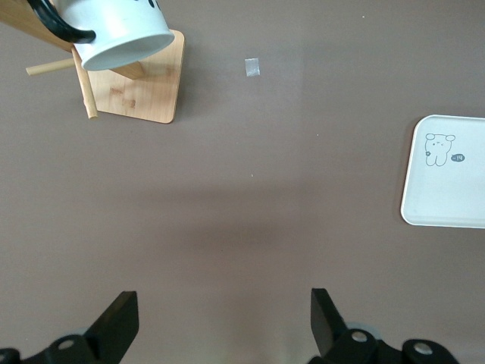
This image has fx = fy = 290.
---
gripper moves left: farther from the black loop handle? No
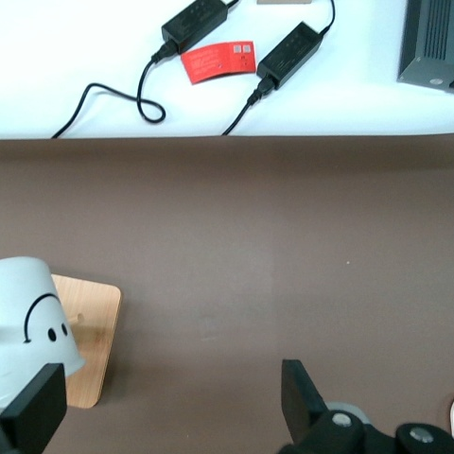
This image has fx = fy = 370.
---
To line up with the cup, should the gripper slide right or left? Left
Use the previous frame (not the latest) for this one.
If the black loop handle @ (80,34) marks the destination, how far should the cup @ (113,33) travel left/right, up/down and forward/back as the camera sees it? 0.9in left; 0.2in down; 0.4in back
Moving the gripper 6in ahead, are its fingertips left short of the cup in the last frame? No
